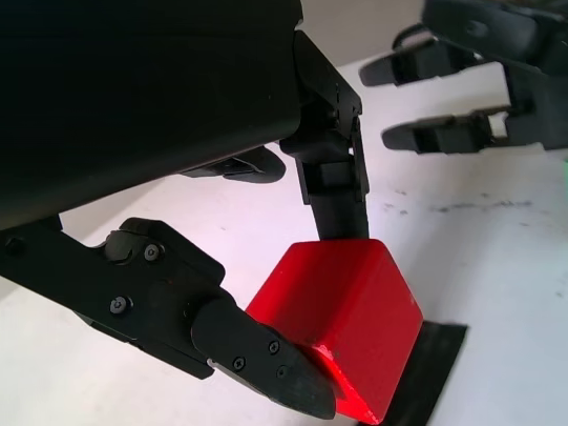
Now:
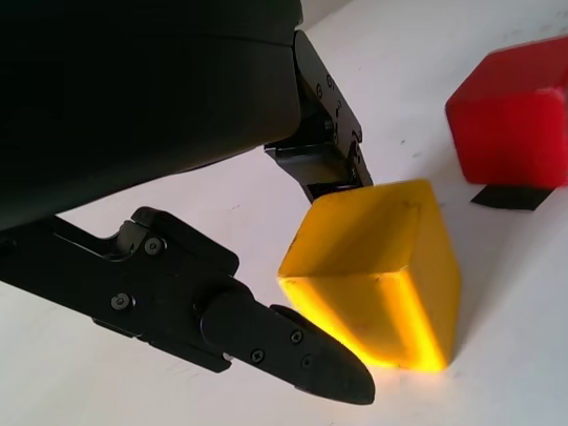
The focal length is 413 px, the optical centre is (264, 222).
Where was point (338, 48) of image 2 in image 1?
[201, 193]
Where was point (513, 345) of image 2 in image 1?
out of view
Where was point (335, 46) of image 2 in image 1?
[199, 189]
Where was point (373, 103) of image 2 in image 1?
[232, 277]
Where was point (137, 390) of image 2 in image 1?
out of view
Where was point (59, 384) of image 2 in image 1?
out of view
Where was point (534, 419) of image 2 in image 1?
out of view
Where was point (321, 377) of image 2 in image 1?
on the gripper
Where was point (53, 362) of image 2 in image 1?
out of view
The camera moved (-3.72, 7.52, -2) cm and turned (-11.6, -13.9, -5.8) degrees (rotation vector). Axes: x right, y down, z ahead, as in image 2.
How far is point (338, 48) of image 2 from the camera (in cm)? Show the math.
Same point in image 1: (201, 193)
Lens distortion: small
Without the rotation = (201, 193) rotated by (11.6, 13.9, 5.8) degrees = (309, 105)
Disparity in y = 105 − 48 = 57 px
Pixels from centre = 105 − 222 = -117 px
Depth = (focal length × move down − pixels from centre × move ahead) ÷ disparity = (413 × 7.52 − (-117) × (-2)) ÷ 57 = (3105.76 − 234) ÷ 57 = 2871.76 ÷ 57 = 50.4 cm
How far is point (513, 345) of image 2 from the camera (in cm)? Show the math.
Same point in image 1: out of view, so can't triangulate
Estimated depth ≈ 14.0 cm
